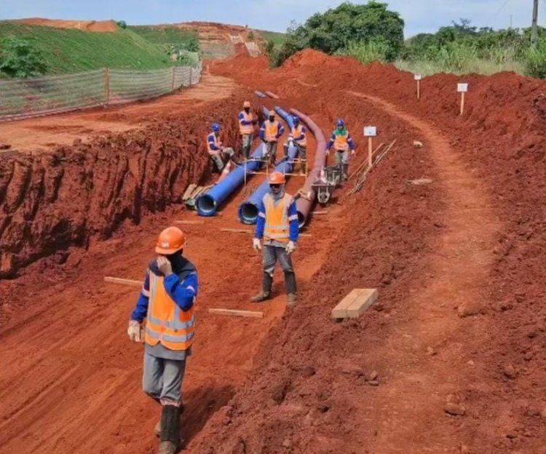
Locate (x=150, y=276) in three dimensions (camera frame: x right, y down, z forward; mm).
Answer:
(-1129, 456, 5941)

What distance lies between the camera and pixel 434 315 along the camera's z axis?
22.4 ft

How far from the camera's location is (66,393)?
25.8 feet

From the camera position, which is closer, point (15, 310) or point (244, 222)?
point (15, 310)

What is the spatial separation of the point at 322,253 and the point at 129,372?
5256 millimetres

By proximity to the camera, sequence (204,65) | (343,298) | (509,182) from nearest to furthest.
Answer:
(343,298)
(509,182)
(204,65)

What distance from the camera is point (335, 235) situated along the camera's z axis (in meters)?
13.6

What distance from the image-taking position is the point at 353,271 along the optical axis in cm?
883

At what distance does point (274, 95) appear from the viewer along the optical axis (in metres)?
34.5

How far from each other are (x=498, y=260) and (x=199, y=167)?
35.8ft

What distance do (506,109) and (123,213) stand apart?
439 inches

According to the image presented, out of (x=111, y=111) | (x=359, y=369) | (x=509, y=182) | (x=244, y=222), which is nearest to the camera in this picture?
(x=359, y=369)

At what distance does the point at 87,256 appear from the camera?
12.3 meters

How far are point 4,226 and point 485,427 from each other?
28.7ft

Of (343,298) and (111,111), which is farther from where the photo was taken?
(111,111)

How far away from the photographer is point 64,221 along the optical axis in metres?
12.0

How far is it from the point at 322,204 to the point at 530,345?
1027 cm

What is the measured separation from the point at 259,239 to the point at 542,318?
4528 mm

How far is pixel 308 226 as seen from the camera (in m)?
14.3

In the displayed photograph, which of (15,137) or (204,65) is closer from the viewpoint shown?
(15,137)

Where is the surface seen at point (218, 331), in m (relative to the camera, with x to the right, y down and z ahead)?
(-0.80, 1.52, 9.36)

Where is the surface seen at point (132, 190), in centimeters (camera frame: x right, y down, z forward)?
(-309, -80, 1416)

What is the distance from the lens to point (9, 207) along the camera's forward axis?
1097 centimetres
